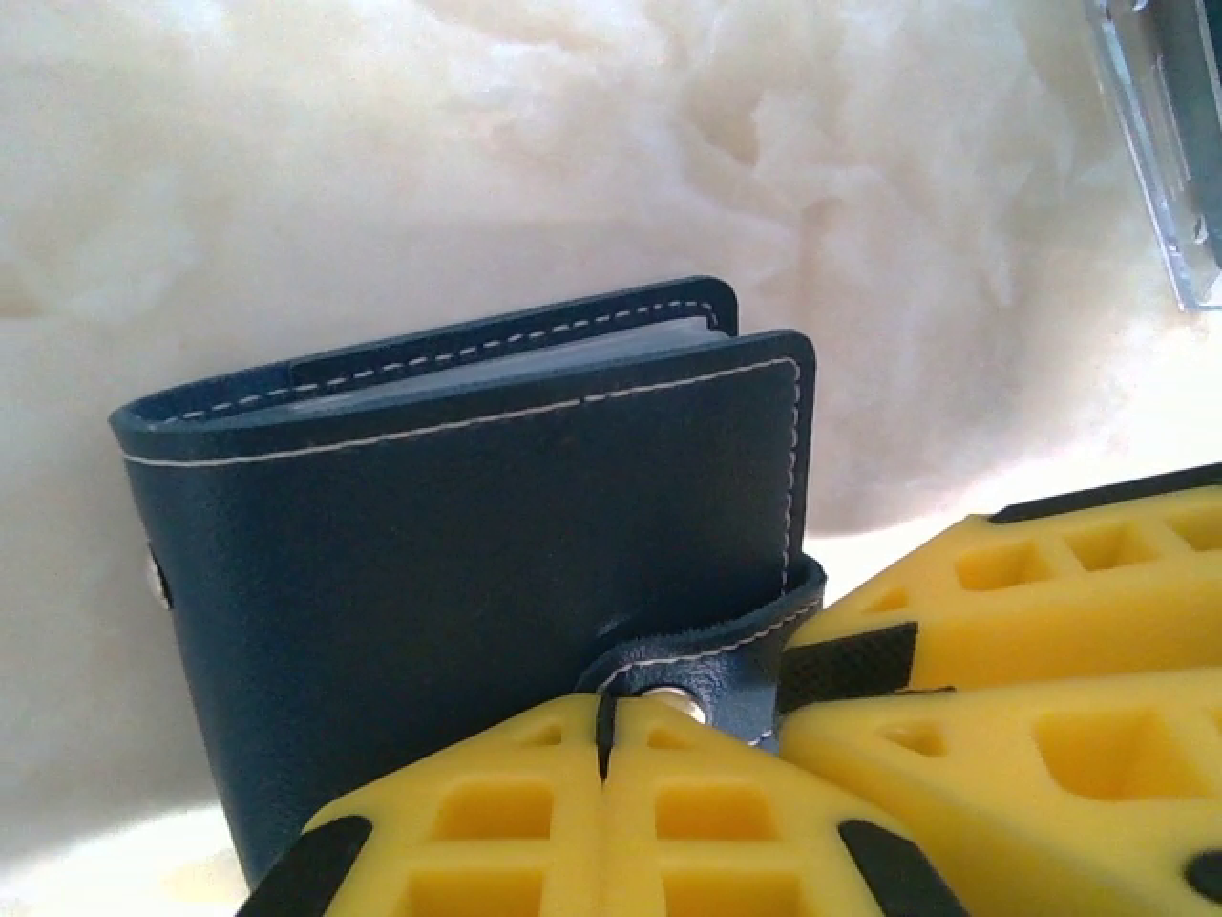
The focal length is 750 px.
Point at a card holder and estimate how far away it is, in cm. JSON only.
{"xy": [422, 535], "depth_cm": 7.4}
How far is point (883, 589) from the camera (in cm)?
9.3
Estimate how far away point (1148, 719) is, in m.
0.063
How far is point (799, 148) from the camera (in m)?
0.107
